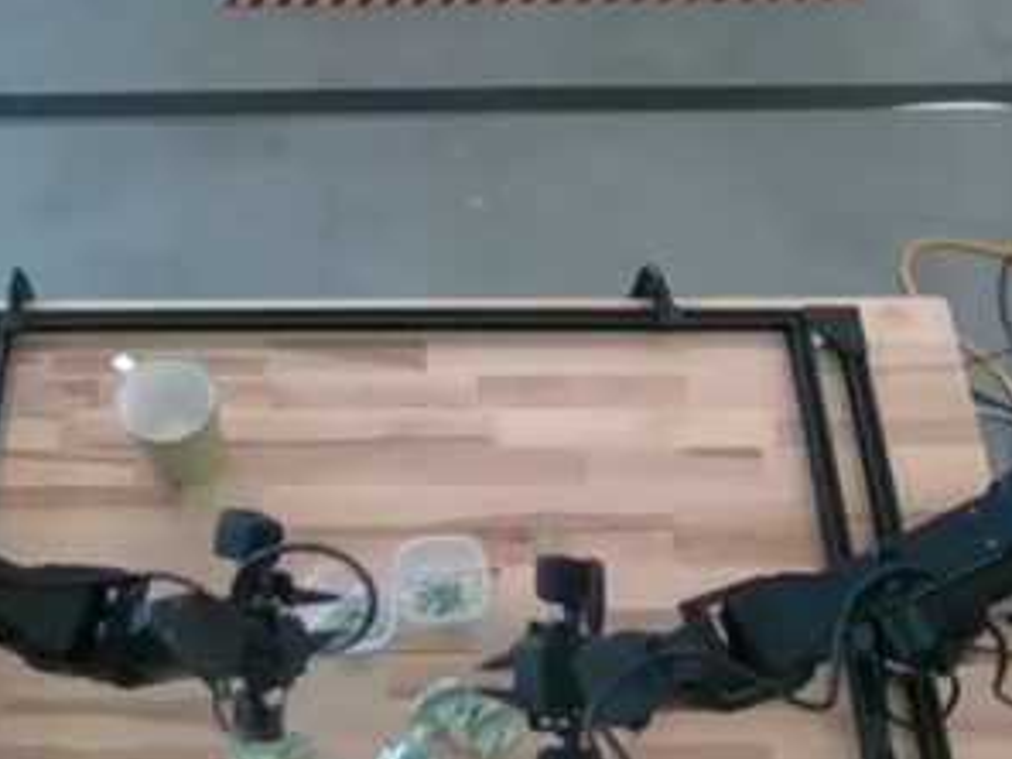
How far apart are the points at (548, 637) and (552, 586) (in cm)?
7.2
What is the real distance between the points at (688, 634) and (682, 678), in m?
0.042
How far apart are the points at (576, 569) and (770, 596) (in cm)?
16.4
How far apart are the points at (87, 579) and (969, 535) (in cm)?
60.3
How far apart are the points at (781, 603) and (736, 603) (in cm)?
3.0
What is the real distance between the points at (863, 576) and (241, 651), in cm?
44.9
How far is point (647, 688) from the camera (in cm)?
71.5
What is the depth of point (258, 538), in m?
0.868
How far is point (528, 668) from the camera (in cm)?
79.6
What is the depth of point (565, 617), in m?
0.871
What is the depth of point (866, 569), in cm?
72.0
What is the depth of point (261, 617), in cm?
82.3
